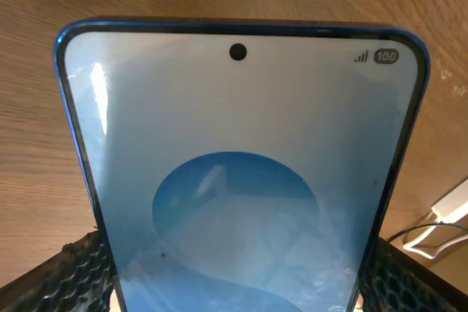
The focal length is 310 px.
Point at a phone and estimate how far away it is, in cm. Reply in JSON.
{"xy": [243, 120], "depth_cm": 6.6}
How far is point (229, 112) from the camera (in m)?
0.07
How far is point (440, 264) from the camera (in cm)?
77.5
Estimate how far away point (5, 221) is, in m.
0.20
